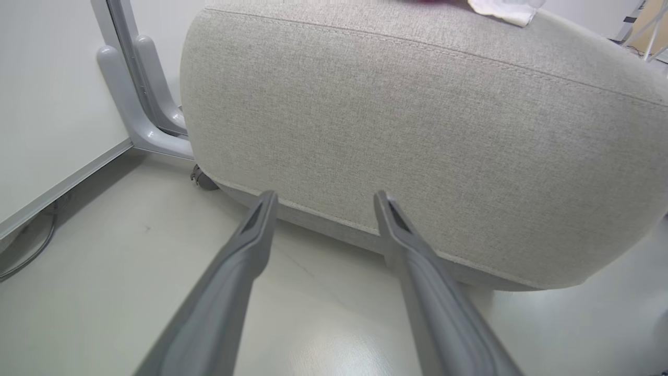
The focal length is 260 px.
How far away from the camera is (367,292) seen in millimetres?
389

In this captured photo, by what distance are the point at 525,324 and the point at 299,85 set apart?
0.457m

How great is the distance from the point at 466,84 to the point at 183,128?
1.803 ft

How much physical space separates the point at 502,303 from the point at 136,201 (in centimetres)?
65.4

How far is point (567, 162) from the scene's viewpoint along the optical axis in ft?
0.672

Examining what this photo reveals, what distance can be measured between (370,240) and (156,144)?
0.445 meters

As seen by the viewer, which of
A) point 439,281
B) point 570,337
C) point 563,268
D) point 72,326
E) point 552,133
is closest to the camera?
point 439,281

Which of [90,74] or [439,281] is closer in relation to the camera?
[439,281]

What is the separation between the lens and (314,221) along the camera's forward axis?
36.1 cm

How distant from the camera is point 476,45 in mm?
210

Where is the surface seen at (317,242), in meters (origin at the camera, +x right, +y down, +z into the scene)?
(-0.026, 0.109, 0.448)

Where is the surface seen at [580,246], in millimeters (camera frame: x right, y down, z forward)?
(241, 65, 238)

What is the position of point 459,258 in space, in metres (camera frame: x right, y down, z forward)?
(0.150, 0.094, 0.300)

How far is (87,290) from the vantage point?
345 mm

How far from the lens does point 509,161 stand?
21.8cm

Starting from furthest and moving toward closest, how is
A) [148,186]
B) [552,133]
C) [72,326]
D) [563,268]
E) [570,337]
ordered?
[148,186], [570,337], [72,326], [563,268], [552,133]

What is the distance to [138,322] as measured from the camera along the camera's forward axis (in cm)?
32.4

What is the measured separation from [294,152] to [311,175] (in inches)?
1.29

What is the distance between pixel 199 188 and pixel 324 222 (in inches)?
12.27

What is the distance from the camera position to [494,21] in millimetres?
227

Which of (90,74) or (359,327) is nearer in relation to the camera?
(359,327)

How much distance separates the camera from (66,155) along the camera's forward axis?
1.254ft

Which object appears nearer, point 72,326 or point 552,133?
point 552,133
